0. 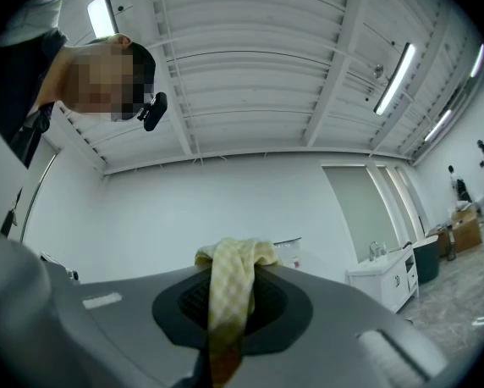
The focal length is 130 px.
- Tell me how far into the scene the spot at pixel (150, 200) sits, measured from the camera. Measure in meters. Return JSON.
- {"value_m": 1.66}
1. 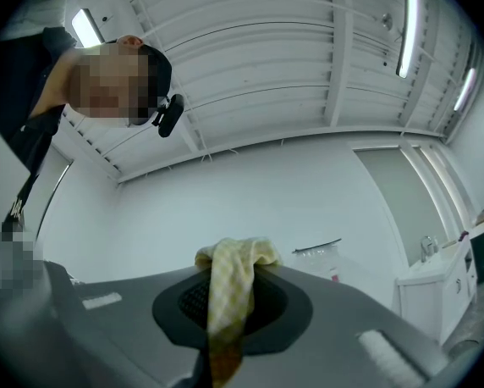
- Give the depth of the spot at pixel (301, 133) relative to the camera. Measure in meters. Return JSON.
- {"value_m": 1.51}
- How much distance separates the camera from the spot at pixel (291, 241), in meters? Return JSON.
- {"value_m": 1.02}
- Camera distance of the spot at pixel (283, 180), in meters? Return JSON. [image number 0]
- {"value_m": 1.80}
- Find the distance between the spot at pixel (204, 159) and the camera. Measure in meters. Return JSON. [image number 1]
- {"value_m": 1.86}
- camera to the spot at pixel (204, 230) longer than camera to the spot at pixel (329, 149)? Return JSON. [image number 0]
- {"value": false}
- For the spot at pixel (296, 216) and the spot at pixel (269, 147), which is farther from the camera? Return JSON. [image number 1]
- {"value": "spot at pixel (269, 147)"}
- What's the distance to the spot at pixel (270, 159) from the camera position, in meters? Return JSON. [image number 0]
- {"value_m": 2.01}
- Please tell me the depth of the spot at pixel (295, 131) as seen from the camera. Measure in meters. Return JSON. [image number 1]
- {"value_m": 1.49}
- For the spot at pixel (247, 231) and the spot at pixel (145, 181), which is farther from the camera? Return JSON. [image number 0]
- {"value": "spot at pixel (145, 181)"}
